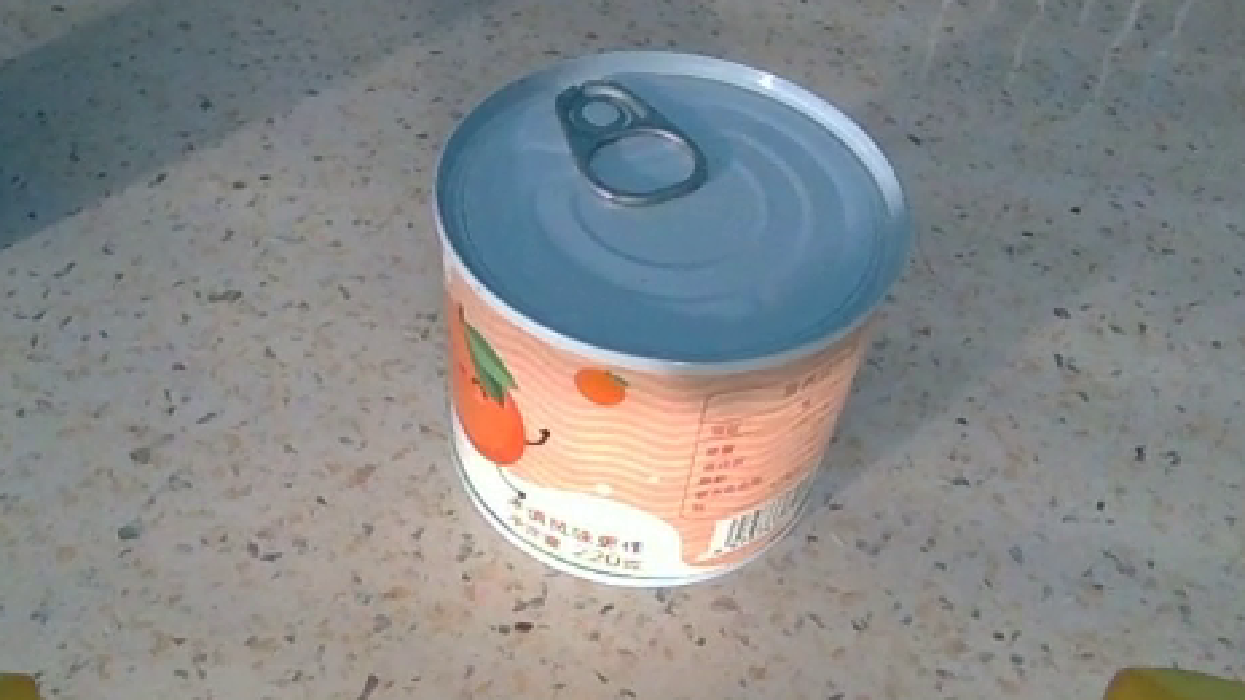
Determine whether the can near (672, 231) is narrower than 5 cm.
no

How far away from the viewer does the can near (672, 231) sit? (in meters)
Around 0.162 m.

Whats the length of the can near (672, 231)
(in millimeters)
Roughly 94 mm at its longest.

